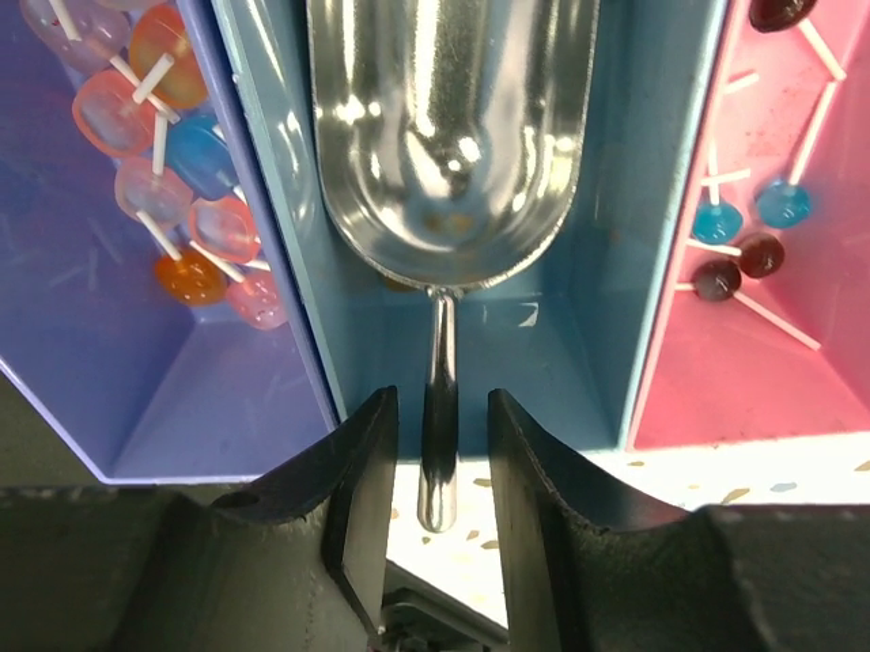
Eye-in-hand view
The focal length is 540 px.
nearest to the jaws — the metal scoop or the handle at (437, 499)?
the handle
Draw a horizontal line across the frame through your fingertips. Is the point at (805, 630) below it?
yes
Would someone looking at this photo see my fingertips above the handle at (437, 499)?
yes
